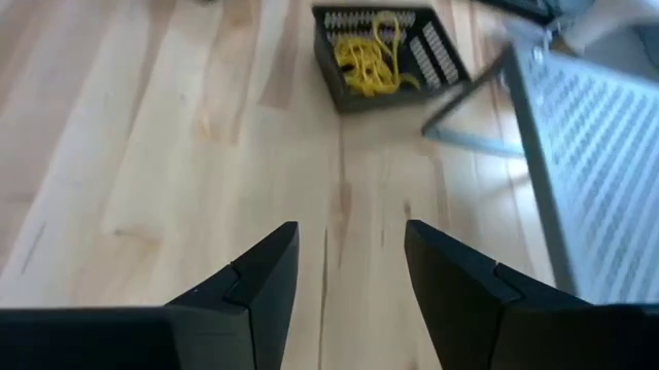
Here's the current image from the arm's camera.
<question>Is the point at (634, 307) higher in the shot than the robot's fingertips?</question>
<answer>No.</answer>
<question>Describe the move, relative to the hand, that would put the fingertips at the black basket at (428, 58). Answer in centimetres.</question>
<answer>Right: 10.6 centimeters, up: 5.7 centimeters and forward: 31.8 centimeters.</answer>
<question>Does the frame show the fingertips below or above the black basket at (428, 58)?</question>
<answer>Below.</answer>
